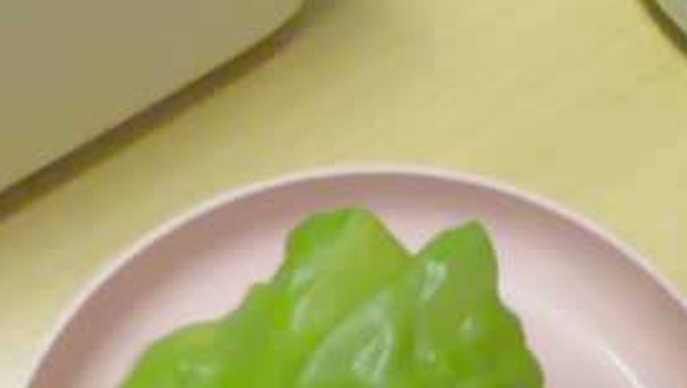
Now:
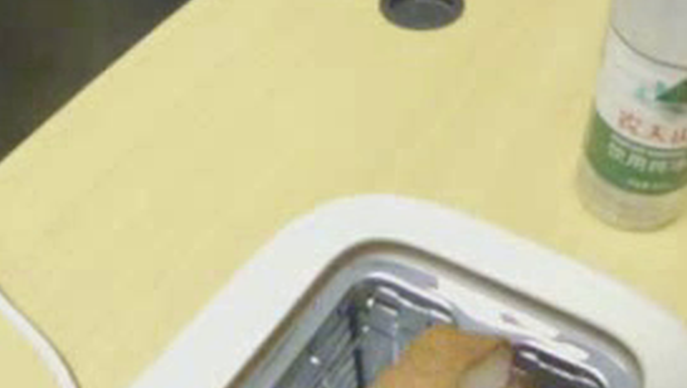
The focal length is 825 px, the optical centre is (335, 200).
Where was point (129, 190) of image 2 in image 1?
out of view
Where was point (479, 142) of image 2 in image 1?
out of view
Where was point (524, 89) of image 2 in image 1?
out of view
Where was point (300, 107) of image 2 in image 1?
out of view
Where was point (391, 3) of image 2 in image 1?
out of view
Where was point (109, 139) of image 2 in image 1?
out of view
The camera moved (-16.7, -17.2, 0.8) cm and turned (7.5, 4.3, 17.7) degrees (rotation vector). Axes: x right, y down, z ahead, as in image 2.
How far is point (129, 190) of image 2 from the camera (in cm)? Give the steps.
Match in image 1: out of view, so can't triangulate
Estimated depth ≈ 46.1 cm
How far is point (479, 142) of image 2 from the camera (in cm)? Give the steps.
Match in image 1: out of view, so can't triangulate
Estimated depth ≈ 47.1 cm
